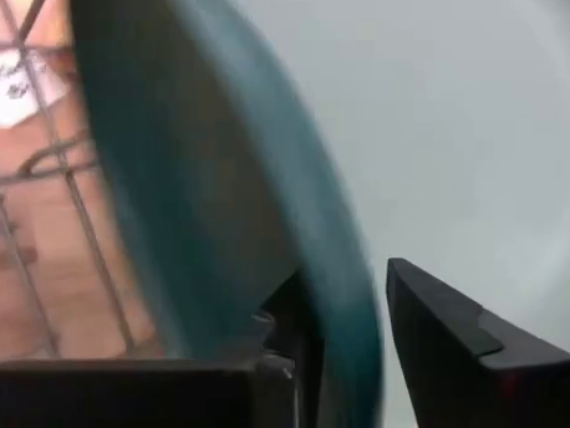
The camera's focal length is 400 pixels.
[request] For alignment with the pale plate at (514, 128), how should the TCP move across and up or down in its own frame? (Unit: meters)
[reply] Right 0.068 meters, up 0.030 meters.
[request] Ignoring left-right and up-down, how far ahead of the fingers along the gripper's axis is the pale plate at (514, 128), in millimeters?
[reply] 64 millimeters.
